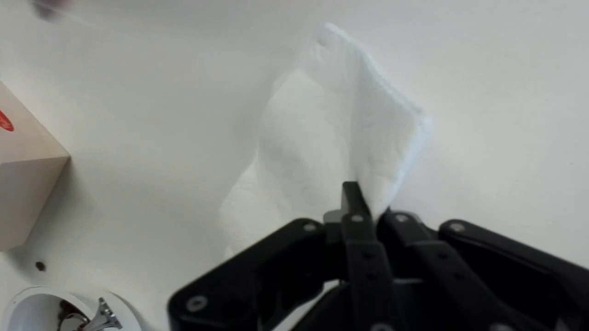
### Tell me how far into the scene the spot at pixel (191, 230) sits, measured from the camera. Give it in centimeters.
30.2

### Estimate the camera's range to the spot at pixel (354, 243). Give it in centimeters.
10.4

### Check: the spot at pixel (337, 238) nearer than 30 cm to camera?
Yes

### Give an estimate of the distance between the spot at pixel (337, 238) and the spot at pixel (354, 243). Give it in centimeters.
2.0

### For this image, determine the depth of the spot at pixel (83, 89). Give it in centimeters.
32.1

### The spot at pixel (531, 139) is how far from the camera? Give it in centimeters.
20.5

